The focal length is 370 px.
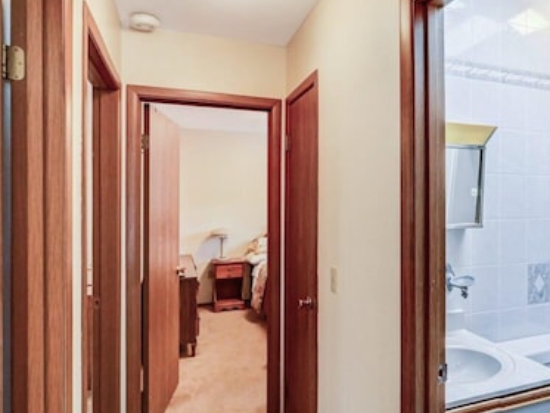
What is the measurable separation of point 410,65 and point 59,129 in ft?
3.23

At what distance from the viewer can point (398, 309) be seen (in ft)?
3.72

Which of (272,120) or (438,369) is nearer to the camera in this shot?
(438,369)

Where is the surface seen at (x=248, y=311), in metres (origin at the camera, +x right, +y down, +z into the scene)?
(-0.31, 1.40, 5.02)

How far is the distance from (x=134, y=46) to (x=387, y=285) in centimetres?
193

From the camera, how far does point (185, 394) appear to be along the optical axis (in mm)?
2893

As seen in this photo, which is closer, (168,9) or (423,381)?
(423,381)

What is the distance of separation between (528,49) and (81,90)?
2117 mm

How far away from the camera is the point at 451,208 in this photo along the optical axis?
1.71 m

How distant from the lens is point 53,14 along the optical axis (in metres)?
1.06

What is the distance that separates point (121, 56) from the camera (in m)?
2.18

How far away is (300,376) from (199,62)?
1.91 metres

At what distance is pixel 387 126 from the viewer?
3.97 feet

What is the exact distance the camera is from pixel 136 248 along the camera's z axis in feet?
7.15

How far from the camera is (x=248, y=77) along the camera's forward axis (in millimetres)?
2350

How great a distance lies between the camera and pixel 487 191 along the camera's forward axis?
1.78 m

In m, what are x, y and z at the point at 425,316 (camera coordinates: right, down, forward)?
(0.45, 0.32, 1.05)

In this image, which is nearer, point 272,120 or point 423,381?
point 423,381

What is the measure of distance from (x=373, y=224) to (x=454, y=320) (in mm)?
881

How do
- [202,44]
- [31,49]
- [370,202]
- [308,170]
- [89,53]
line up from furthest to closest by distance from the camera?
[202,44]
[308,170]
[89,53]
[370,202]
[31,49]

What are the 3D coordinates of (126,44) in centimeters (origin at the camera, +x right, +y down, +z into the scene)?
(-81, -91, 221)

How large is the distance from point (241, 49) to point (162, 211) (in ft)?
3.75

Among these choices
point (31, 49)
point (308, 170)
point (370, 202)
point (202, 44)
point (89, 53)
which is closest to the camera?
point (31, 49)
